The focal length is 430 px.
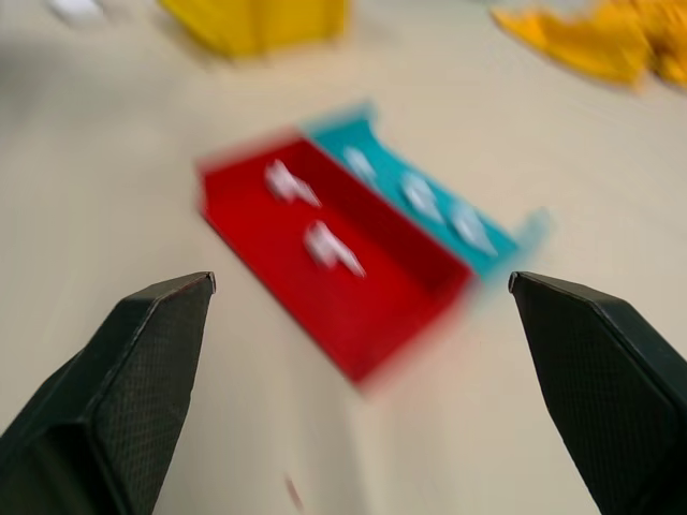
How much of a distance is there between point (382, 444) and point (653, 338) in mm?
139

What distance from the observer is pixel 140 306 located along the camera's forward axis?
0.071 meters

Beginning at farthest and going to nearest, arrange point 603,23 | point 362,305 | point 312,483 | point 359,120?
point 603,23 > point 359,120 > point 362,305 > point 312,483

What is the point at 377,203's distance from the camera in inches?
10.04

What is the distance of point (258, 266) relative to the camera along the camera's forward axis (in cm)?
24.1

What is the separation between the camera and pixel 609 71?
1.667 ft

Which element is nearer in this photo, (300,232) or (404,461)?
(404,461)

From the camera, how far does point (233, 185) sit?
0.881ft

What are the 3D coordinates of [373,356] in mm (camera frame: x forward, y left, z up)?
(207, -17, -49)

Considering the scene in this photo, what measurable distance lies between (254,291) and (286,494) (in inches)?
4.03

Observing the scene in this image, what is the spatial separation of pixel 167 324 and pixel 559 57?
23.72 inches

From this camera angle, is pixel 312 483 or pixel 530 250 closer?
pixel 312 483

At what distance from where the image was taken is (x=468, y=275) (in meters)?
0.213

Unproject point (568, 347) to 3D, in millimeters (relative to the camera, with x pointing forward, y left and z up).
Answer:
(78, -43, -17)

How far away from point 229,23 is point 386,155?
199 mm

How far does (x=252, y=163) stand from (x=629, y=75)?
49.4cm

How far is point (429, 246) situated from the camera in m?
0.232

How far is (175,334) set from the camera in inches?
3.10

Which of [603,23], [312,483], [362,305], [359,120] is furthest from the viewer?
[603,23]

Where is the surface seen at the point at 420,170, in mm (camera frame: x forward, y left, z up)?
(322, -63, 66)

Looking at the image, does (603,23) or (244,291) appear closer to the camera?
(244,291)

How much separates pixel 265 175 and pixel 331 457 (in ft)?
0.590

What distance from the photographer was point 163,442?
2.83 inches
